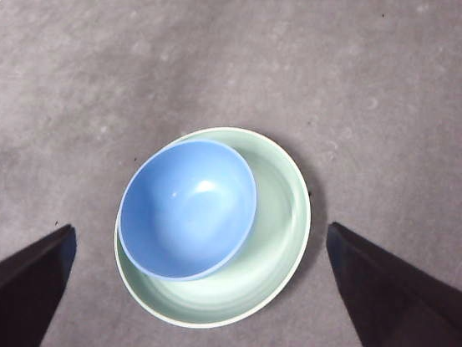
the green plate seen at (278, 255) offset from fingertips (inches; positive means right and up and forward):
+3, -6, +7
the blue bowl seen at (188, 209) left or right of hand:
left
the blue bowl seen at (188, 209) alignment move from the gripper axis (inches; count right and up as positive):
-1, -5
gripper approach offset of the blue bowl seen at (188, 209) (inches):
10
